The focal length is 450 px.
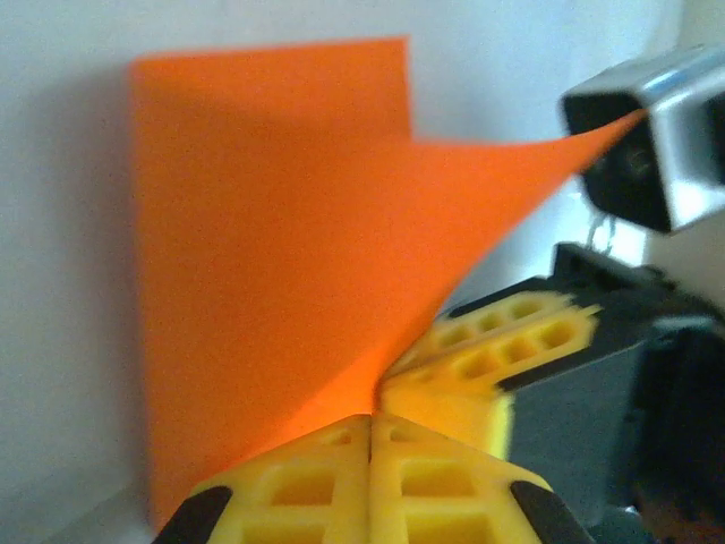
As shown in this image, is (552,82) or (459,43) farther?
(552,82)

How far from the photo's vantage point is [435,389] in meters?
0.121

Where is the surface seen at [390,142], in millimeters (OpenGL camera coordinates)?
(7, 34, -117)

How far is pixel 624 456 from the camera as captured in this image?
0.125 metres

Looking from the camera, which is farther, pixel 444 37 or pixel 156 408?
pixel 444 37

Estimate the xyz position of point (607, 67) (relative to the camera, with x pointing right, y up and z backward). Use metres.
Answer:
(0.147, 0.123, -0.265)

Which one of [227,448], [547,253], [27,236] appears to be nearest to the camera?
[27,236]

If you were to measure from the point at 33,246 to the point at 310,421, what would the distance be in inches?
2.92

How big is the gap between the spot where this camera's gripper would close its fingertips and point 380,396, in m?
0.042

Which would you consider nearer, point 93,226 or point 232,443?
point 93,226

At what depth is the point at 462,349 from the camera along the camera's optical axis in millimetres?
132

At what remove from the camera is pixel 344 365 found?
11.9cm

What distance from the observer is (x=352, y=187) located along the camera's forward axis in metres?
0.108

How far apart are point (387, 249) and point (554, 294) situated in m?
0.059

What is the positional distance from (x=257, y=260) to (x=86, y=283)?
1.23 inches

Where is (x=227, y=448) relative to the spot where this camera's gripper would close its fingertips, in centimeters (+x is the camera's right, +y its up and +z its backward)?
(-3.1, -0.3, -0.1)

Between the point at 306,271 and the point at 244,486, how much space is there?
0.049m

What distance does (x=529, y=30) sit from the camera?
17.3 centimetres

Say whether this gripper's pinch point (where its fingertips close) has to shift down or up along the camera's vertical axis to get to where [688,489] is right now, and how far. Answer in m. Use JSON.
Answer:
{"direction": "down", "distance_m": 0.024}

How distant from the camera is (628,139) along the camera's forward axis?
0.383 feet

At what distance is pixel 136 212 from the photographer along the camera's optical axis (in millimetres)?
72

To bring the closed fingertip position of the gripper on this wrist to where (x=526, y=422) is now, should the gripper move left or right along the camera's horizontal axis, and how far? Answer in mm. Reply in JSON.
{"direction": "right", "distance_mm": 40}

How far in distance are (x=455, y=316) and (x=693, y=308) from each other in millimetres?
67

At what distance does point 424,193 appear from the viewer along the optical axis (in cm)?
12.8

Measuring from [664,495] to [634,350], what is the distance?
51mm

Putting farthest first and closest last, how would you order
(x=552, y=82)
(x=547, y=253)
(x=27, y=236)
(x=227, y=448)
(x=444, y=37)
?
(x=547, y=253)
(x=552, y=82)
(x=444, y=37)
(x=227, y=448)
(x=27, y=236)

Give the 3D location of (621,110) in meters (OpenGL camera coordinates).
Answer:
(0.067, 0.041, -0.114)
